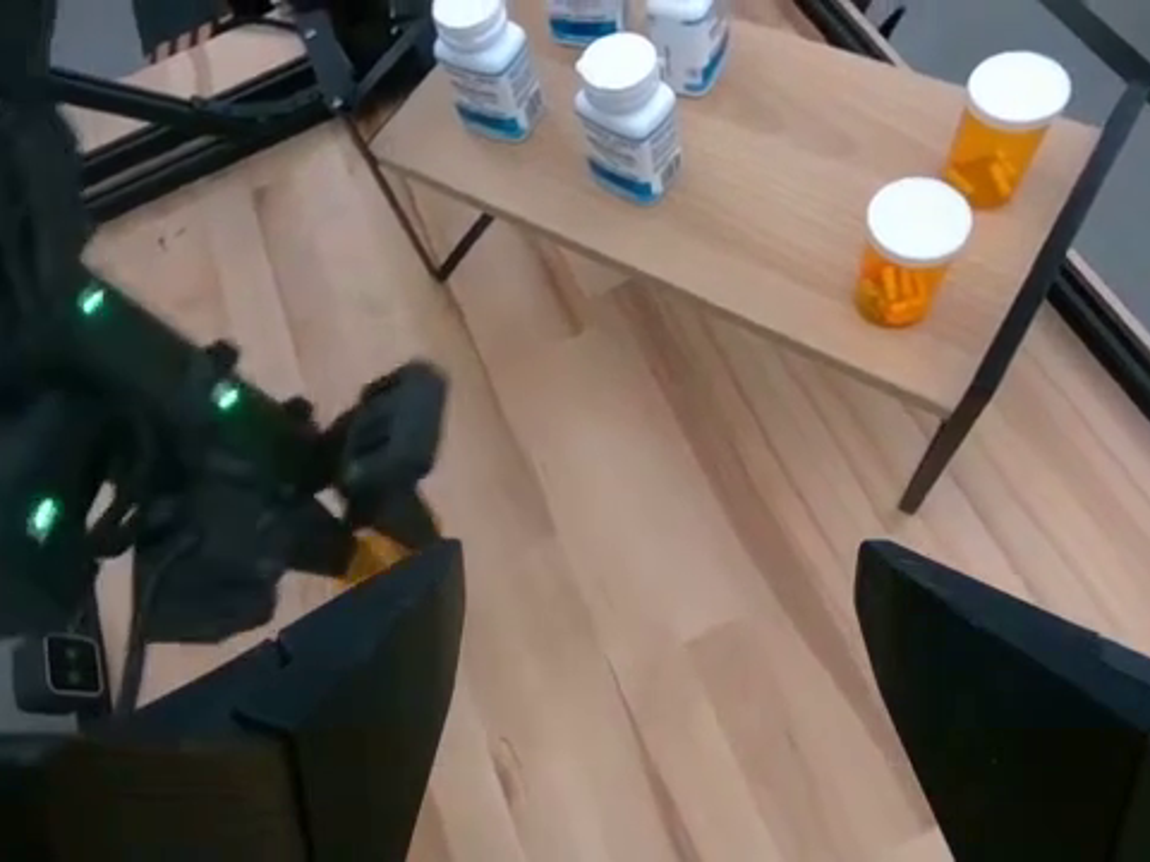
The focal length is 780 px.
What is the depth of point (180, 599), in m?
0.29
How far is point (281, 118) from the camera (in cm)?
72.0
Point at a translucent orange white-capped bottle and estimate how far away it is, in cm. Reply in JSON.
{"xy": [1019, 82], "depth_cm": 36.4}
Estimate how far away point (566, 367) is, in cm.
58.9
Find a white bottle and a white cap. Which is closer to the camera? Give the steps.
White bottle: at (626, 99), depth ≈ 38.8 cm
White cap: at (918, 207), depth ≈ 34.7 cm
Comparison: 34.7 < 38.8
Closer to the camera: white cap
